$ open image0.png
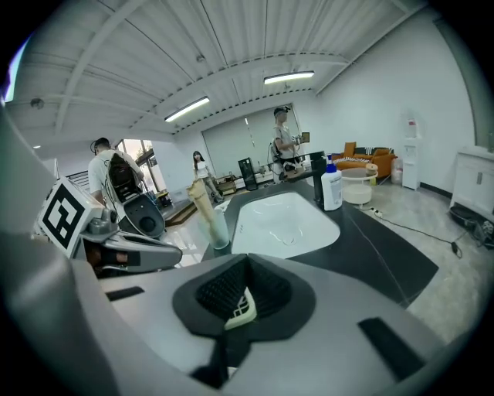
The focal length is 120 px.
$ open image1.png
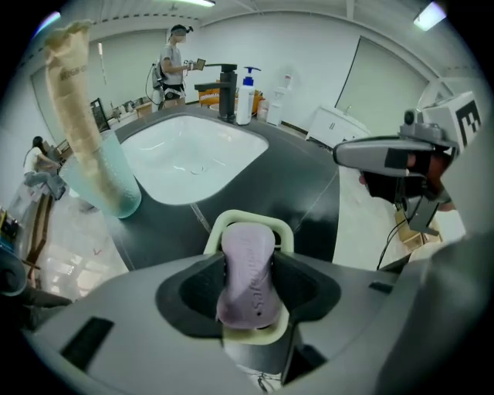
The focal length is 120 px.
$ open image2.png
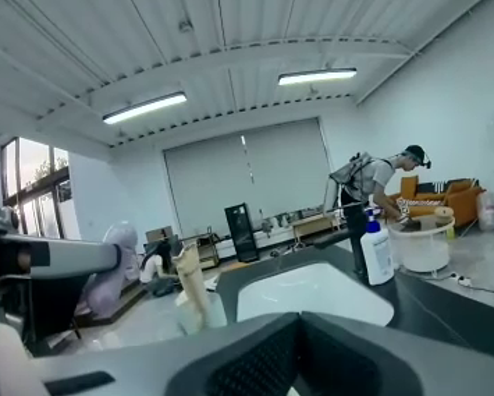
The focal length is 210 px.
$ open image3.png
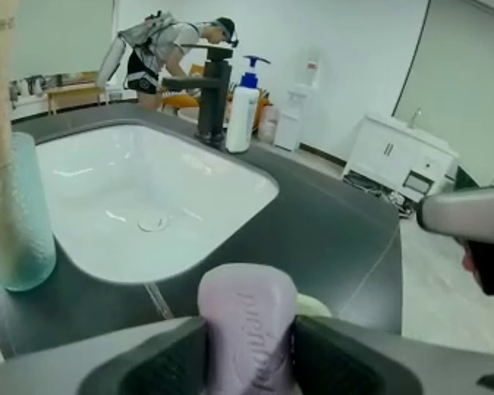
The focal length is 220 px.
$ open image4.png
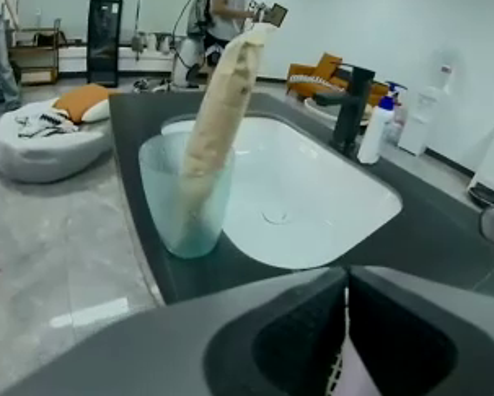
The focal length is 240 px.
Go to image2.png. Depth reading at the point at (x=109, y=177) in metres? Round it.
4.2 metres
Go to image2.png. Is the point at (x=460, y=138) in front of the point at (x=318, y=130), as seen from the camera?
yes
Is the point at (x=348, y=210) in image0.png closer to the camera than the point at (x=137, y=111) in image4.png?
yes
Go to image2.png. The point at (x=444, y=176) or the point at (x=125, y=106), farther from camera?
the point at (x=125, y=106)
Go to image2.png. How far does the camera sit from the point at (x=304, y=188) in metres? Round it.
4.2 metres
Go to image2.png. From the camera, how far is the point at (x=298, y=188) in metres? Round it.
4.2 metres
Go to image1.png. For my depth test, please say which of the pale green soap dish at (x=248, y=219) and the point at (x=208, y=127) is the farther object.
the point at (x=208, y=127)
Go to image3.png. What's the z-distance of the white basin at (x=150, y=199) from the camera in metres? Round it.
0.4 metres
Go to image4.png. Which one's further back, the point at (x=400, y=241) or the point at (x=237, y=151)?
the point at (x=237, y=151)
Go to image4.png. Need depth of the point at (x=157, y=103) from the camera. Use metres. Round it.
0.6 metres
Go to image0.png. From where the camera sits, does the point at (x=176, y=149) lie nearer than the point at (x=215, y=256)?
no
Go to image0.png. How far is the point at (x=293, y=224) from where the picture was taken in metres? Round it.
0.5 metres
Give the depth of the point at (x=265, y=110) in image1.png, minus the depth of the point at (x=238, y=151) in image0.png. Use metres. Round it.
-1.6 metres
